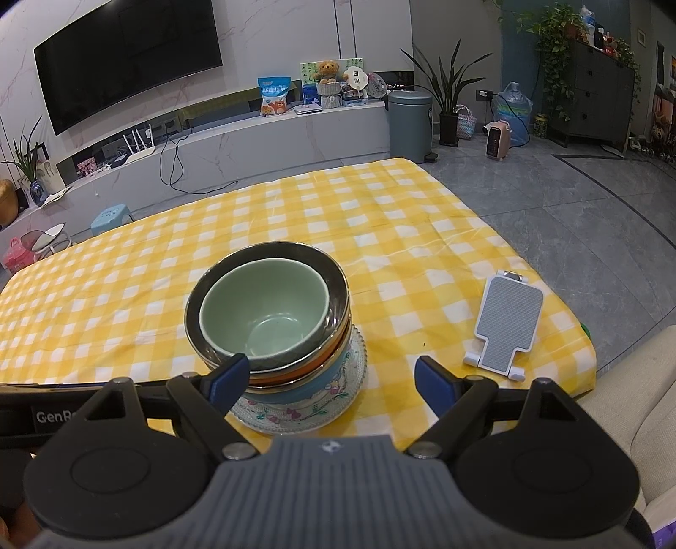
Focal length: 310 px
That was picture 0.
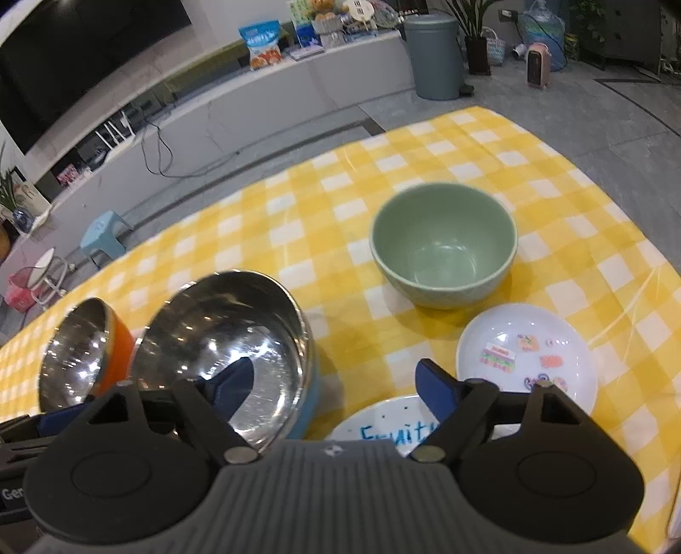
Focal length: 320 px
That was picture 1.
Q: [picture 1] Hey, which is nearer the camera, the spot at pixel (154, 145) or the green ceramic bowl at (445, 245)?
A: the green ceramic bowl at (445, 245)
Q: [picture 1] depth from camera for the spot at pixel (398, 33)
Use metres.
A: 1.140 m
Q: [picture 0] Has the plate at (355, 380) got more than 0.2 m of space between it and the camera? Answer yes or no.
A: yes
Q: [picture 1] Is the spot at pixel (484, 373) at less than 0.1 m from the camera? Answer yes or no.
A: no
